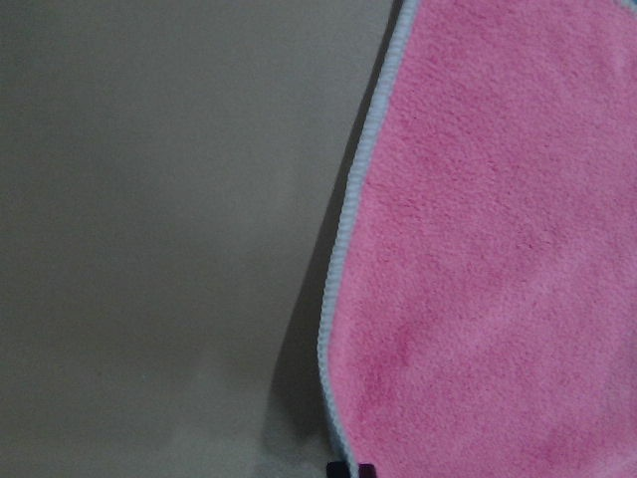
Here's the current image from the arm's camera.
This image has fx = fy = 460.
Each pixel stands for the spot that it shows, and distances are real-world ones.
How far apart, point to point, are the point at (567, 213) and the point at (387, 399)?
11.5 cm.
How far apart, point to point, are the point at (246, 329) and the point at (288, 117)?
7.7 cm.
How far apart, point to point, are the point at (210, 356) and the point at (185, 119)?
8.1 cm.
